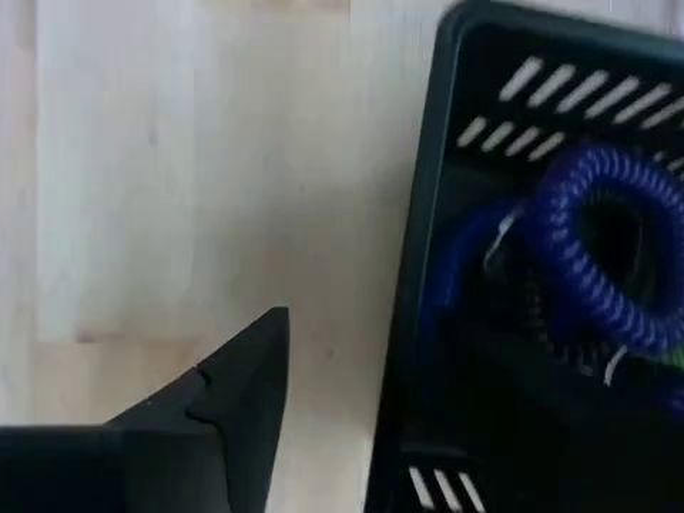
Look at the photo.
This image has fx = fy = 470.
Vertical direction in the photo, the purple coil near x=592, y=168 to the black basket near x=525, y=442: down.
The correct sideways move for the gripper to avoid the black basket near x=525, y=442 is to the left.
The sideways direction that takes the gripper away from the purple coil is left.
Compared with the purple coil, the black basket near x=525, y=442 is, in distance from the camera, closer.
